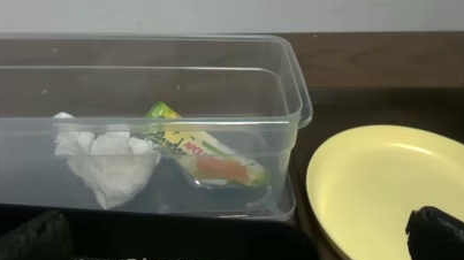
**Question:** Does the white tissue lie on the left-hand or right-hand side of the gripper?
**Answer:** left

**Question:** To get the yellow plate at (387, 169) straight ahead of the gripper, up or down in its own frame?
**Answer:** down

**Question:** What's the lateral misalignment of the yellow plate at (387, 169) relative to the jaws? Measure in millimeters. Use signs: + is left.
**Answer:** -139

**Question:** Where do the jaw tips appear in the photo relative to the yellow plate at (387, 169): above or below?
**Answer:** below

